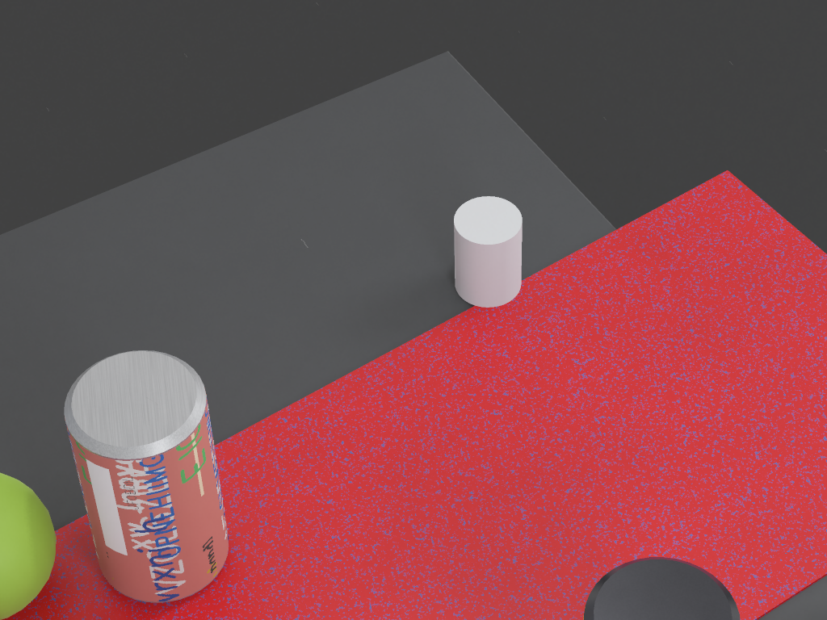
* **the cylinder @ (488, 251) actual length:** 62 millimetres
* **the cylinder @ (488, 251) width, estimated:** 36 millimetres
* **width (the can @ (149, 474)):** 65 millimetres
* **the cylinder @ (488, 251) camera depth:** 1125 millimetres
